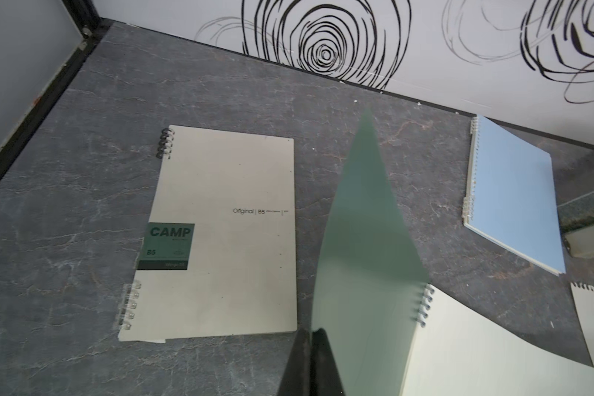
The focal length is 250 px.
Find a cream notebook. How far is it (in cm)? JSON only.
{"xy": [228, 221], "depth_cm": 33.0}
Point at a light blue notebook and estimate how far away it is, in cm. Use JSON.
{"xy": [512, 191], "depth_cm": 47.1}
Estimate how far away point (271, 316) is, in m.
0.294
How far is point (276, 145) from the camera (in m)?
0.394
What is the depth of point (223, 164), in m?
0.362
